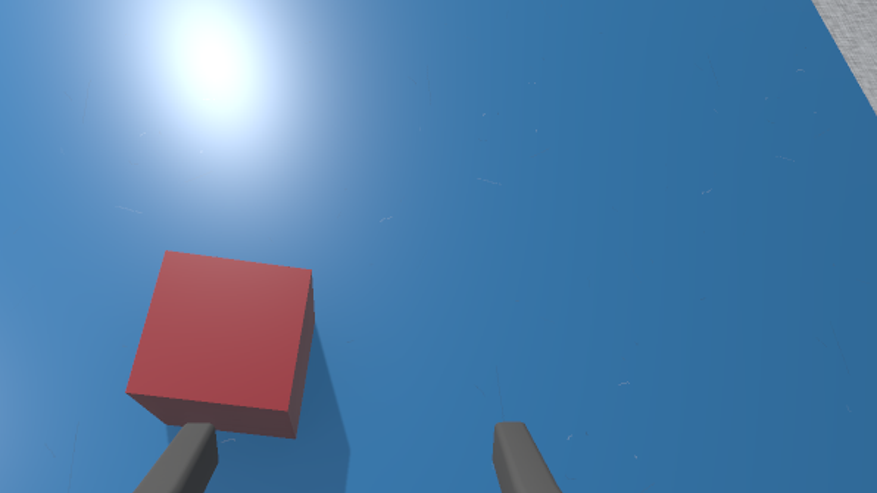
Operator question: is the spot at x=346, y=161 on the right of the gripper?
nope

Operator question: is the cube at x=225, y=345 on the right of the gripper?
nope

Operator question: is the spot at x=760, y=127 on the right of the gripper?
yep

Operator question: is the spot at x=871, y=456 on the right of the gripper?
yep

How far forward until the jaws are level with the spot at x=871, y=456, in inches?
2.5

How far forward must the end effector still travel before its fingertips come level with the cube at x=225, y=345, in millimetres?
26

